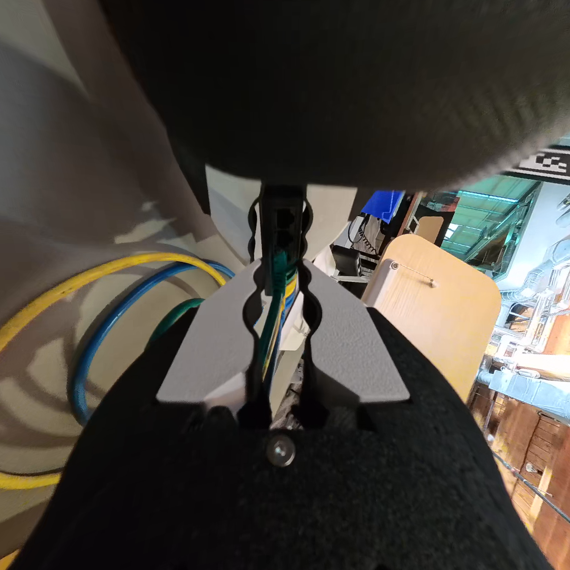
<question>The spot at pixel (489, 465) — depth? [inches] Digits only.</question>
<answer>2.0</answer>
<question>The spot at pixel (107, 246) — depth? [inches] Digits only.</question>
<answer>5.5</answer>
<question>The spot at pixel (199, 373) — depth? [inches] Digits only.</question>
<answer>2.7</answer>
<question>The spot at pixel (30, 296) — depth? [inches] Digits only.</question>
<answer>4.6</answer>
<question>The spot at pixel (550, 528) — depth? [inches] Digits only.</question>
<answer>105.2</answer>
<question>The spot at pixel (240, 295) — depth? [inches] Digits only.</question>
<answer>4.0</answer>
